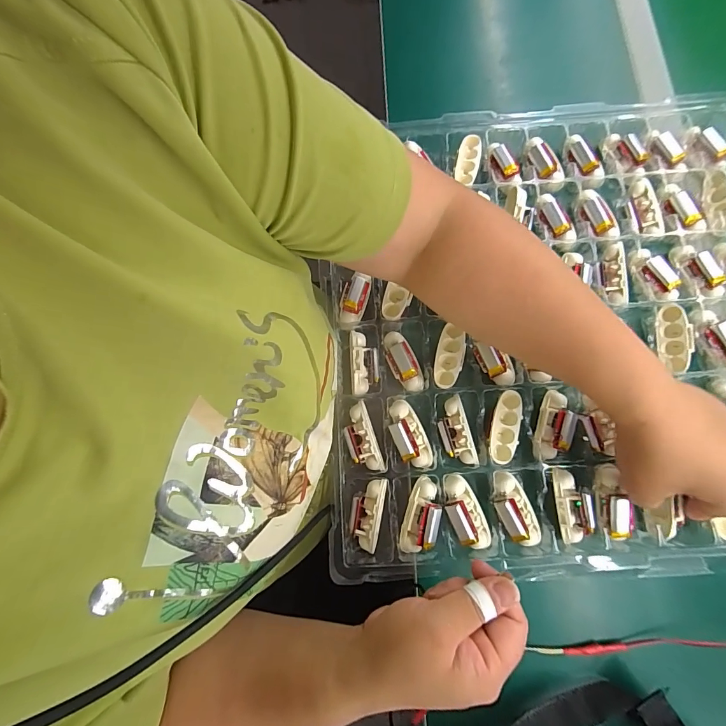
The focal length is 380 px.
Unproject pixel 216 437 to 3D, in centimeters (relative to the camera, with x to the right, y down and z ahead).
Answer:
(-9.0, 4.6, 23.2)

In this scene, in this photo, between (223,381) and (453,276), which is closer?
(223,381)

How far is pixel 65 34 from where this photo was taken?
0.119 metres

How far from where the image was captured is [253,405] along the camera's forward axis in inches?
9.28

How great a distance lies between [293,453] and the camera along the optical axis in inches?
10.42

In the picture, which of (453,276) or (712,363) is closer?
(453,276)

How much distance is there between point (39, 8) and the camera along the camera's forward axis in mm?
114

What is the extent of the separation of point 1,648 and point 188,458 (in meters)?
0.101

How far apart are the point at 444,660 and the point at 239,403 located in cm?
19.7

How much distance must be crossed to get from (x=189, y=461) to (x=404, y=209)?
202 millimetres

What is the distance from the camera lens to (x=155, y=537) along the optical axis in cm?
20.5

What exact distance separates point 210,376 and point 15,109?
128mm

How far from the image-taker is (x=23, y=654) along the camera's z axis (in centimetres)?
15.6

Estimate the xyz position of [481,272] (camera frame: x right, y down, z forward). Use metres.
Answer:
(0.081, -0.062, 0.258)

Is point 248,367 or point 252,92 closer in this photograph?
point 252,92

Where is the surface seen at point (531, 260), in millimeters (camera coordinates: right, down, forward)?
(113, -69, 253)

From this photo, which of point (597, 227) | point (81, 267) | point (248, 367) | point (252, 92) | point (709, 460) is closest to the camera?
point (81, 267)

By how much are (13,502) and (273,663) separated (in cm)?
21.3

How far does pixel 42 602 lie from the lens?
0.541ft

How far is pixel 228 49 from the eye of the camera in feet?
0.531

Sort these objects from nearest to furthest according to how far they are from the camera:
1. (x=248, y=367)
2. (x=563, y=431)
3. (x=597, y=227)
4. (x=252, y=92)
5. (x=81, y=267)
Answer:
(x=81, y=267)
(x=252, y=92)
(x=248, y=367)
(x=563, y=431)
(x=597, y=227)

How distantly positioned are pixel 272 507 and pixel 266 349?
0.109 meters

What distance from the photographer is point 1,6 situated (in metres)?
0.113
